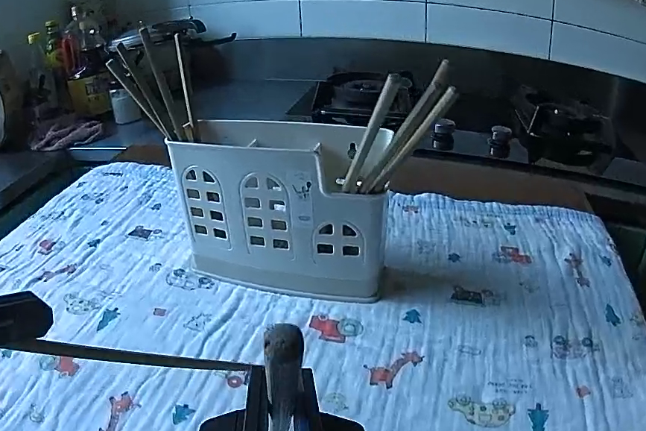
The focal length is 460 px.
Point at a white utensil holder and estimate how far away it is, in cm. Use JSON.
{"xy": [269, 215], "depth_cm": 38.9}
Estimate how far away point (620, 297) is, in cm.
37.9
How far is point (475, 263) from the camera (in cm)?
44.4
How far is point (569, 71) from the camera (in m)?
0.90
